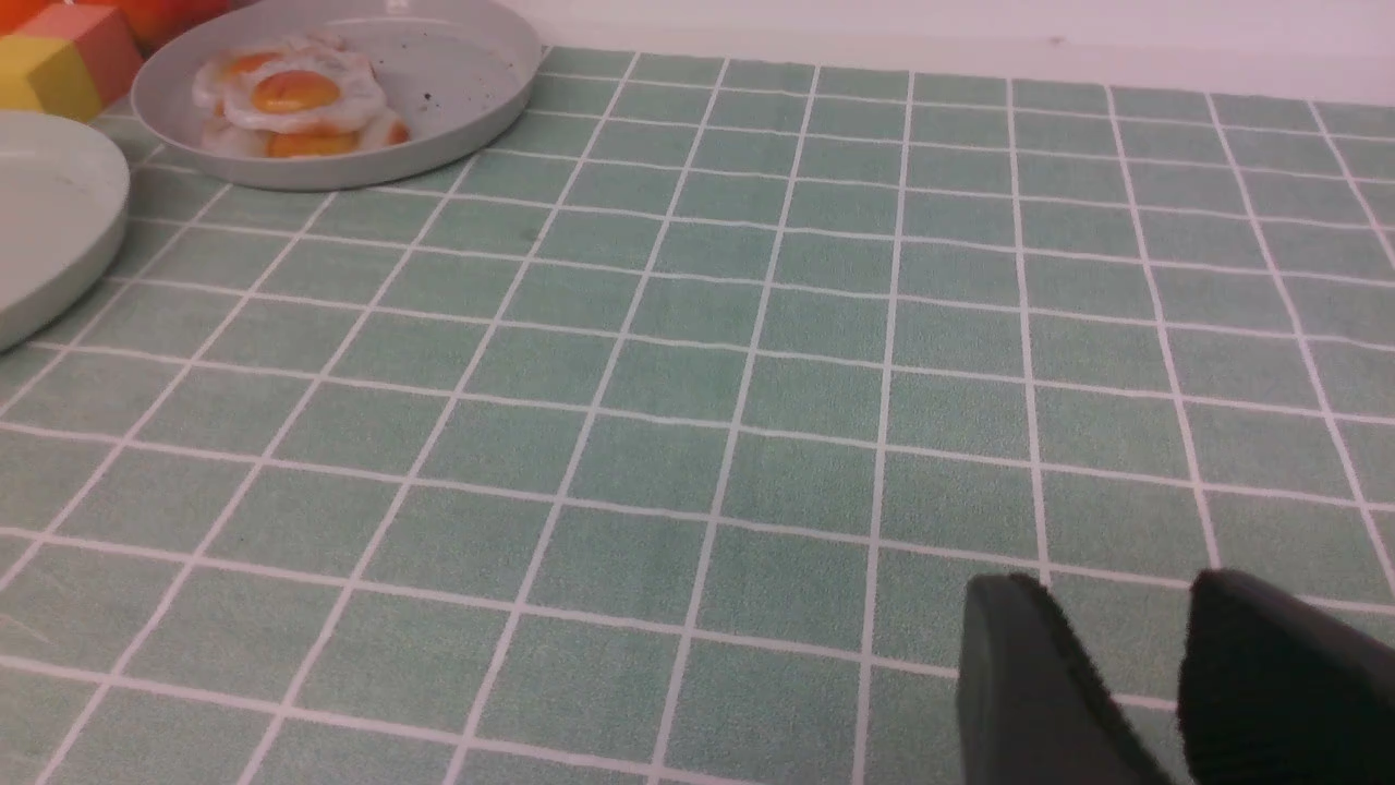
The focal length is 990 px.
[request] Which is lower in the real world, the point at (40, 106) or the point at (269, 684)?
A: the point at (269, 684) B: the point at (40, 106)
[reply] A
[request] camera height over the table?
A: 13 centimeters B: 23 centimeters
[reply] B
